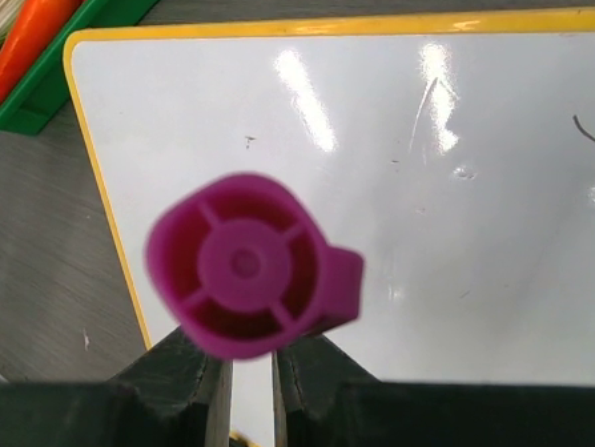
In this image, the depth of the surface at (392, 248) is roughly 21.0 cm.
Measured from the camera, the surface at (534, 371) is 19.5 cm away.
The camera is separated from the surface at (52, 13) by 46.8 cm.
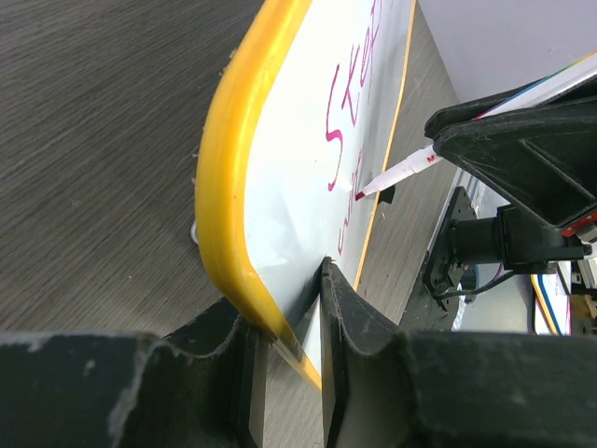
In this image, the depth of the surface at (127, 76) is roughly 22.0 cm.
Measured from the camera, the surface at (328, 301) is 10.3 cm away.
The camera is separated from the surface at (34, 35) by 18.8 cm.
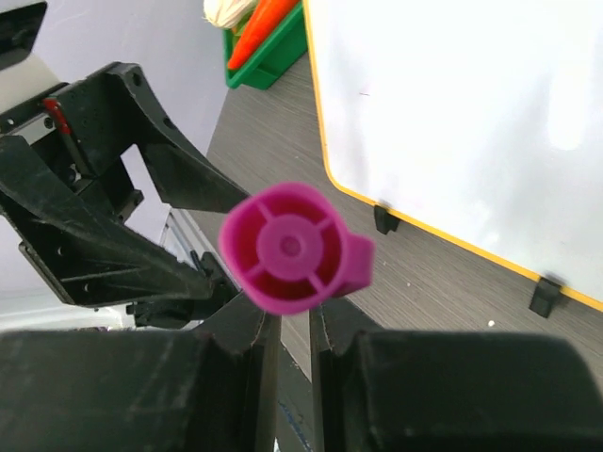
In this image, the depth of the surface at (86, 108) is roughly 20.9 cm.
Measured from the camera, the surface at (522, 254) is 24.7 cm away.
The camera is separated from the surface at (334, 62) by 32.6 cm.
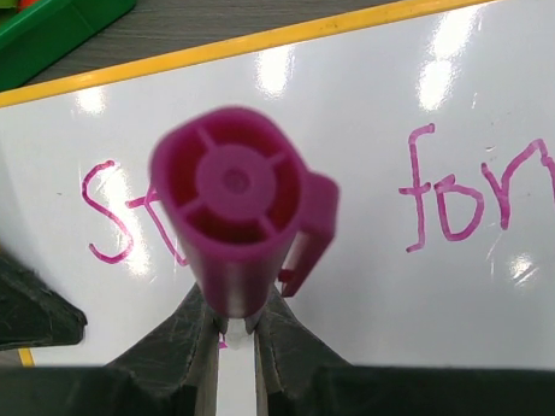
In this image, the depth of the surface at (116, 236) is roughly 20.2 cm.
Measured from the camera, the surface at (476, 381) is 3.5 cm away.
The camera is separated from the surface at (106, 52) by 44.5 cm.
